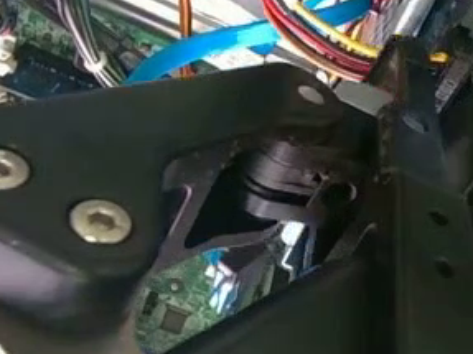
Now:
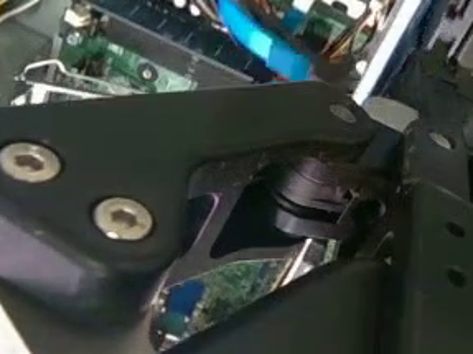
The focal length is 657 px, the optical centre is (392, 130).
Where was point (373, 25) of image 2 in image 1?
hidden
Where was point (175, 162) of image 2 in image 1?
on the gripper
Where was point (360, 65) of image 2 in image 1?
hidden
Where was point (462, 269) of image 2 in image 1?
on the gripper
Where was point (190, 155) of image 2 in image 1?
on the gripper
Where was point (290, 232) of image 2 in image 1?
on the gripper
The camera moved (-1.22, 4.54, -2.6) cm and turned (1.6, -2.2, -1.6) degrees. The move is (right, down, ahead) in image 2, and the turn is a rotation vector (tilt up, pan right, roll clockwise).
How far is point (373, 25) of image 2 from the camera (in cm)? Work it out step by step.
Same point in image 1: hidden, so can't triangulate
Depth ≈ 29.6 cm
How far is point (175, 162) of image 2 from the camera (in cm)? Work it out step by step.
Same point in image 1: it moves with the camera, so can't triangulate
Depth ≈ 8.2 cm
